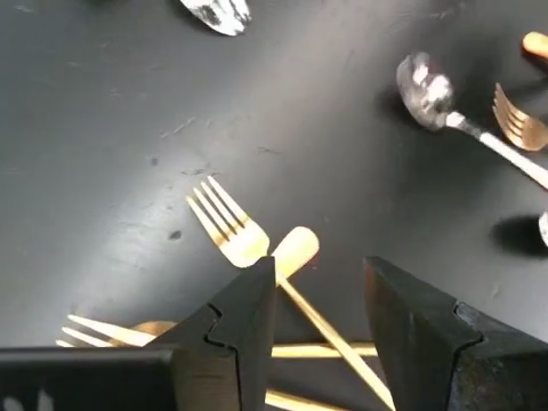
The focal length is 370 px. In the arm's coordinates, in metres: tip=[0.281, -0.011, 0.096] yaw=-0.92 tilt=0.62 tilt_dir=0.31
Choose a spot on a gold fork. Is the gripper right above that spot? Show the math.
Gold fork: pixel (239, 235)
Where the gripper would land: (262, 284)
Offset right in the picture ~ -0.014 m
Offset up in the picture ~ 0.027 m
Picture right, in the arm's axes = (cos(yaw), sin(yaw)) = (cos(-0.92), sin(-0.92)) = (0.606, -0.796)
Picture up, in the arm's axes = (-sin(yaw), cos(yaw)) = (0.796, 0.606)
Move = offset right * picture right + offset up * picture up = -0.014 * (0.606, -0.796) + 0.027 * (0.796, 0.606) = (0.013, 0.028) m
Goal = tip + move = (0.281, -0.011) + (0.013, 0.028) = (0.294, 0.017) m
Distance to move = sqrt(0.013**2 + 0.028**2) = 0.031 m
Lined up (within 0.02 m)? 0.031 >= 0.02, so no
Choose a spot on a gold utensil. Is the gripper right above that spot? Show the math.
Gold utensil: pixel (528, 131)
Where the gripper would land: (262, 284)
Offset right in the picture ~ 0.194 m
Offset up in the picture ~ 0.110 m
Picture right, in the arm's axes = (cos(yaw), sin(yaw)) = (cos(-0.92), sin(-0.92)) = (0.606, -0.796)
Picture up, in the arm's axes = (-sin(yaw), cos(yaw)) = (0.796, 0.606)
Move = offset right * picture right + offset up * picture up = 0.194 * (0.606, -0.796) + 0.110 * (0.796, 0.606) = (0.205, -0.088) m
Goal = tip + move = (0.281, -0.011) + (0.205, -0.088) = (0.486, -0.099) m
Distance to move = sqrt(0.205**2 + (-0.088)**2) = 0.223 m
Lined up (within 0.02 m)? 0.223 >= 0.02, so no
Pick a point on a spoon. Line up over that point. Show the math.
Spoon: pixel (424, 83)
Where the gripper would land: (262, 284)
Offset right in the picture ~ 0.107 m
Offset up in the picture ~ 0.134 m
Picture right, in the arm's axes = (cos(yaw), sin(yaw)) = (cos(-0.92), sin(-0.92)) = (0.606, -0.796)
Picture up, in the arm's axes = (-sin(yaw), cos(yaw)) = (0.796, 0.606)
Move = offset right * picture right + offset up * picture up = 0.107 * (0.606, -0.796) + 0.134 * (0.796, 0.606) = (0.172, -0.004) m
Goal = tip + move = (0.281, -0.011) + (0.172, -0.004) = (0.453, -0.015) m
Distance to move = sqrt(0.172**2 + (-0.004)**2) = 0.172 m
Already lined up (within 0.02 m)? 0.172 >= 0.02, so no
